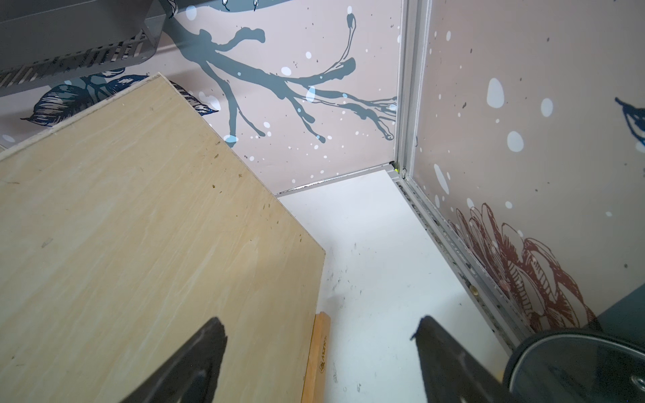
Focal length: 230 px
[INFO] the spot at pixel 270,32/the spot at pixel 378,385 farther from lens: the spot at pixel 270,32
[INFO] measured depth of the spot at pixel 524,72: 9 inches
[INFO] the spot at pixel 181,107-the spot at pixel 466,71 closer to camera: the spot at pixel 181,107
